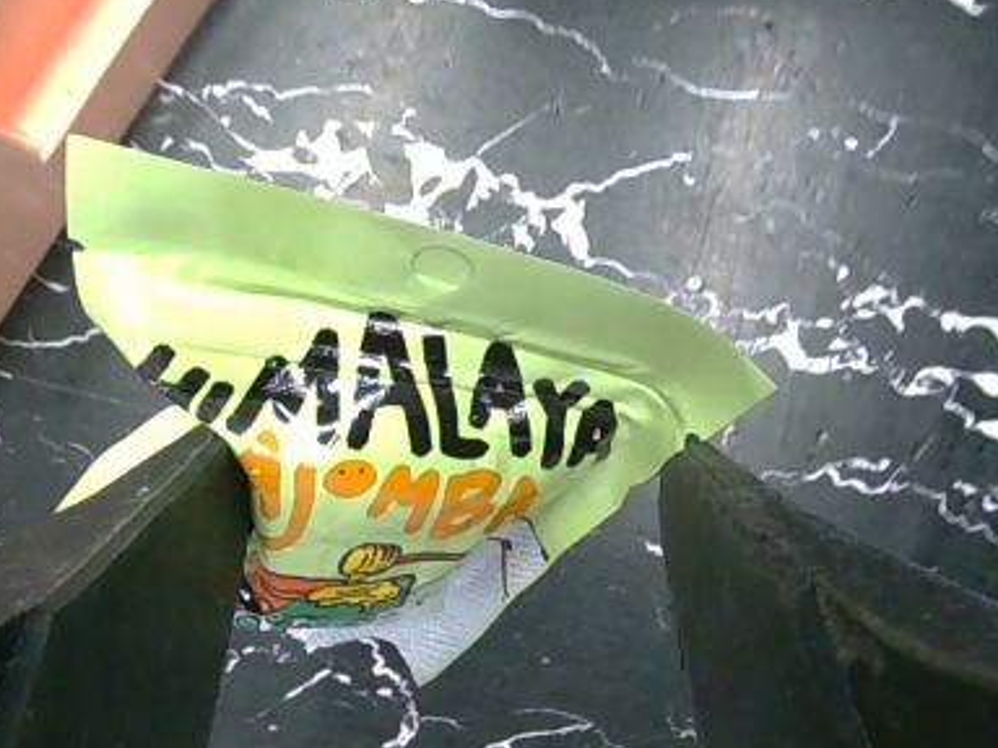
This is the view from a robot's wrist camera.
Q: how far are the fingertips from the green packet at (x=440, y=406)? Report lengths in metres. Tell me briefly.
About 0.021 m from the green packet at (x=440, y=406).
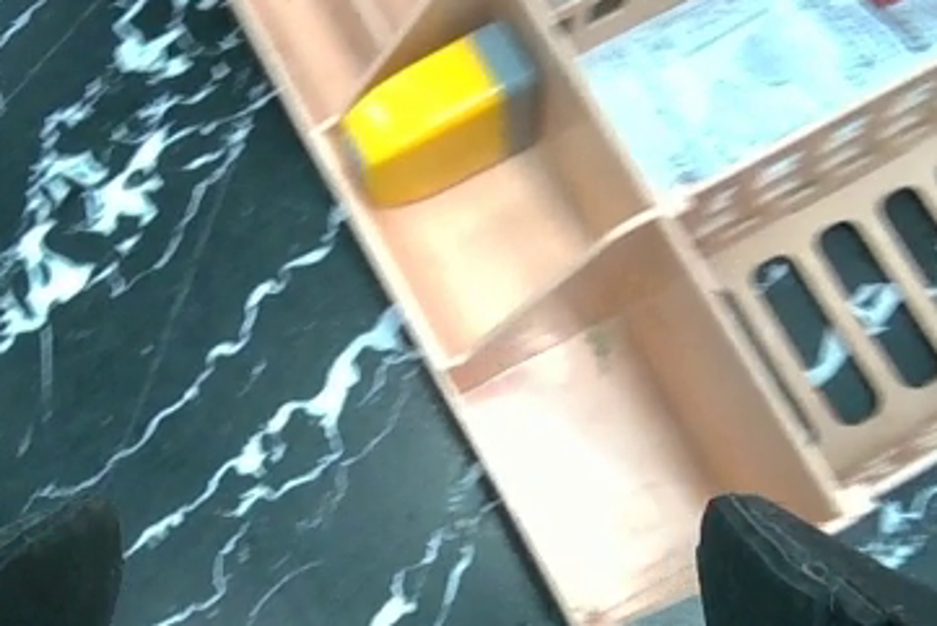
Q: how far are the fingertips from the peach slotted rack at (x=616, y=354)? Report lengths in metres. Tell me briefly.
About 0.181 m from the peach slotted rack at (x=616, y=354).
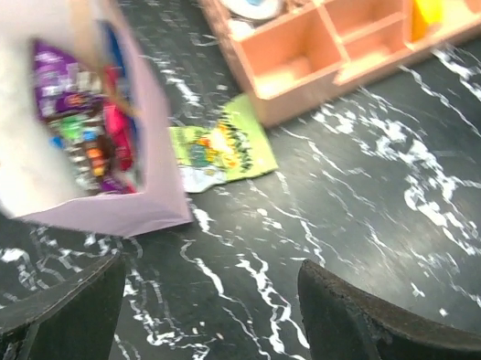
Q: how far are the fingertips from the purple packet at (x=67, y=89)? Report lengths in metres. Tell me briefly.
About 0.224 m from the purple packet at (x=67, y=89).
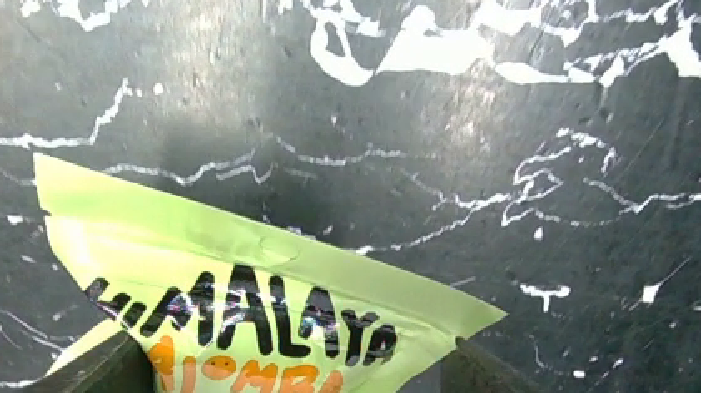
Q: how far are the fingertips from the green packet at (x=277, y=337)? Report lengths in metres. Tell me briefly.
About 0.015 m from the green packet at (x=277, y=337).
